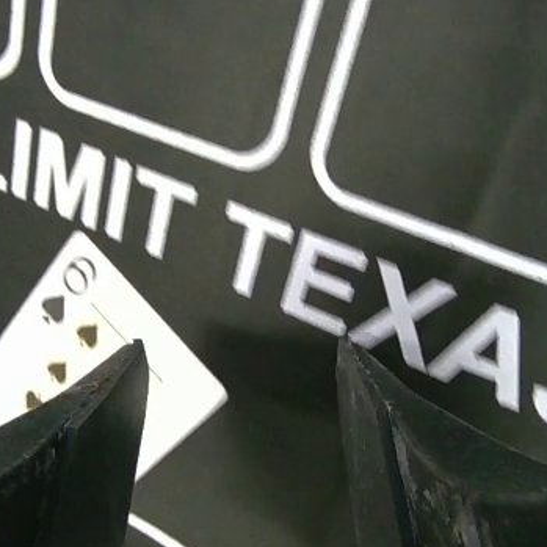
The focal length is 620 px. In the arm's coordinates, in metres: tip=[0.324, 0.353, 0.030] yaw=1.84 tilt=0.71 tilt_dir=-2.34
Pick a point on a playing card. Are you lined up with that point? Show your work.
Playing card: at (82, 311)
Where the gripper would land if it went straight down: (263, 341)
Error right in the picture ≈ -0.059 m
Error up in the picture ≈ 0.001 m
Picture right, in the arm's axes = (cos(yaw), sin(yaw)) = (cos(1.84), sin(1.84)) = (-0.266, 0.964)
Picture up, in the arm's axes = (-sin(yaw), cos(yaw)) = (-0.964, -0.266)
Move = error right · picture right + error up · picture up = -0.059 · (-0.266, 0.964) + 0.001 · (-0.964, -0.266) = (0.015, -0.057) m
Target = tip + move = (0.324, 0.353) + (0.015, -0.057) = (0.339, 0.296) m
Length of the move = √(0.015² + (-0.057)²) = 0.059 m
Lined up (within 0.02 m)? 0.059 ≥ 0.02, so no
